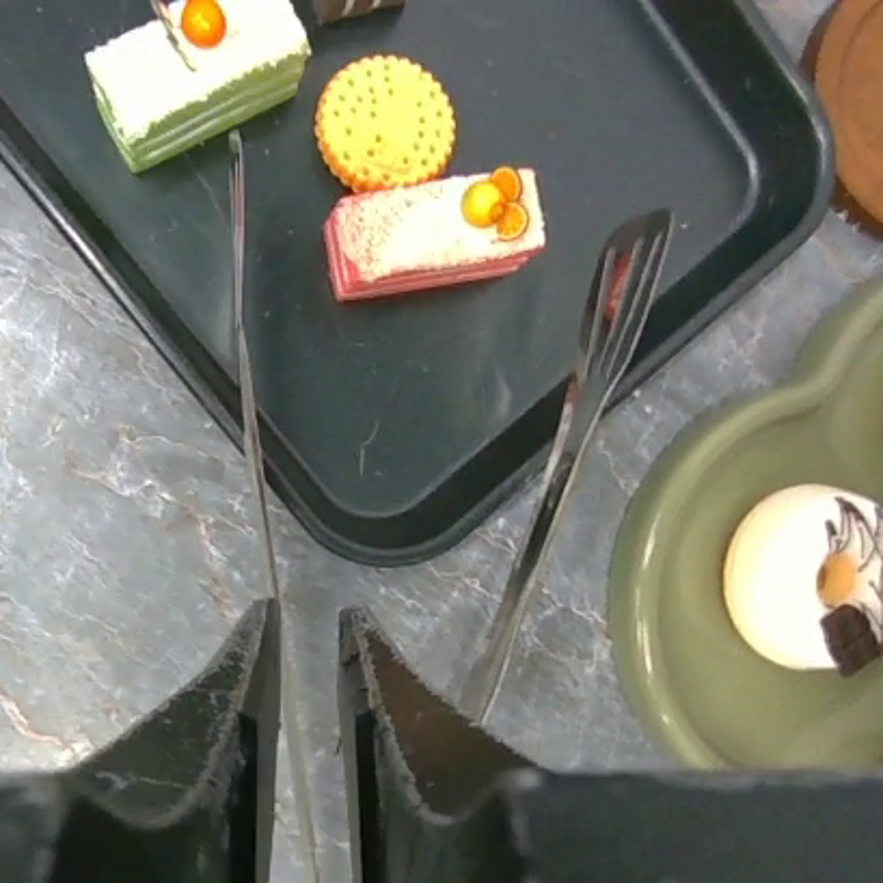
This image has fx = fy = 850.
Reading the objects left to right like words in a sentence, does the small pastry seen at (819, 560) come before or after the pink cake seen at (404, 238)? after
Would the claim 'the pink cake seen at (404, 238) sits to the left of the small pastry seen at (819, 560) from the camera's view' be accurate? yes
